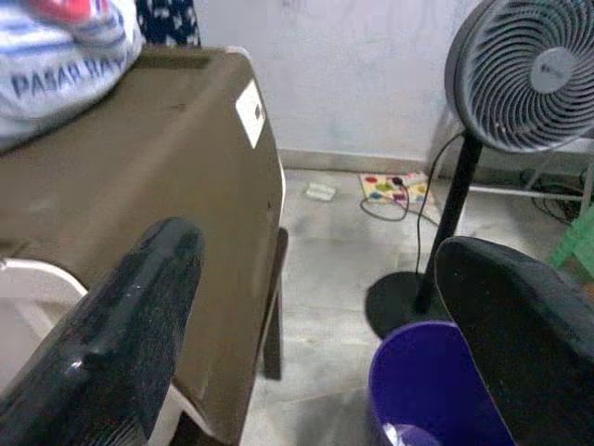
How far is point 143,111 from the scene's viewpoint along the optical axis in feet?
1.042

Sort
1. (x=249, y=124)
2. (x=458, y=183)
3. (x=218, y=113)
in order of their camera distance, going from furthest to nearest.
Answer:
(x=458, y=183) > (x=249, y=124) > (x=218, y=113)

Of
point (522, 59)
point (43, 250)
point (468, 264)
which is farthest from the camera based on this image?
point (522, 59)

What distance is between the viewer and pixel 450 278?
96 mm

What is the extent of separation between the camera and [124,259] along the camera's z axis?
72 millimetres

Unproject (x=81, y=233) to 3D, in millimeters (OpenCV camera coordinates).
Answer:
(-102, 5, 176)

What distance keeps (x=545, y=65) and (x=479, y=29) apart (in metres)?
0.111

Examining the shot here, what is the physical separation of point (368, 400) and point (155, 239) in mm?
545

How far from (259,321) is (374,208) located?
3.511 ft

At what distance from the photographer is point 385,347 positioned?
0.606m

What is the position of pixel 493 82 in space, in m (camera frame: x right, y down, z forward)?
(0.290, -0.209, 0.557)

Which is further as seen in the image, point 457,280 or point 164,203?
point 164,203

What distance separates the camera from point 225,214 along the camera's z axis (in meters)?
0.310

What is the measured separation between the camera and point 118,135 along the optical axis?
0.281 meters

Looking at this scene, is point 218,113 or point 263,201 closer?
point 218,113

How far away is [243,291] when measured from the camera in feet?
1.063

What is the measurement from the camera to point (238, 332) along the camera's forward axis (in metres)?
0.298

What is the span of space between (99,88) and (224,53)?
0.508 feet

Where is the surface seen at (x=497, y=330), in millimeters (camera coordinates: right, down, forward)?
(40, 22, 76)

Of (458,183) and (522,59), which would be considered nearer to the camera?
(522,59)

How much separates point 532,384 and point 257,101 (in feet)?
1.394

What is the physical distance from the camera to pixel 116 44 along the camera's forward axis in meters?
0.322

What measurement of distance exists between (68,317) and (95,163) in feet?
0.711
